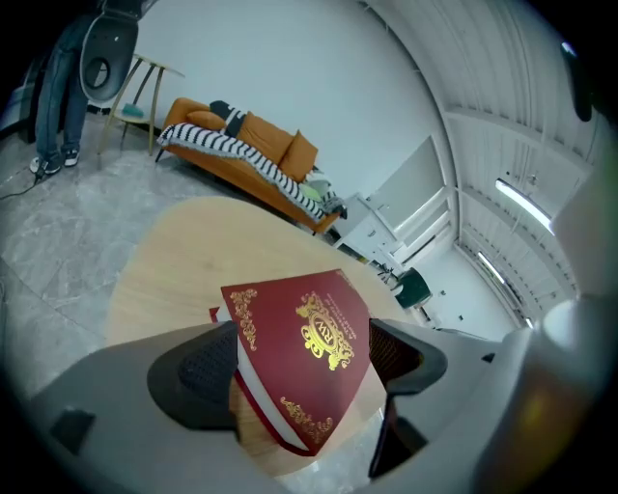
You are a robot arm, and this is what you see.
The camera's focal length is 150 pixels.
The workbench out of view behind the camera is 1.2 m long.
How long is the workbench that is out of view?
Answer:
1.2 m
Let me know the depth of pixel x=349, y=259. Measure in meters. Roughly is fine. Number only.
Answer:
0.6
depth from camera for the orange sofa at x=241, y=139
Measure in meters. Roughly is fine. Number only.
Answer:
1.1
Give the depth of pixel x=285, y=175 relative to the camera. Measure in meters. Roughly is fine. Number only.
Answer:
1.3
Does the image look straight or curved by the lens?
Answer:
Curved, like a fisheye view
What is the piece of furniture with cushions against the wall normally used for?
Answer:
Sitting or lounging
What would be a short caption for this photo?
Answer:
Gripper reaching for a red book
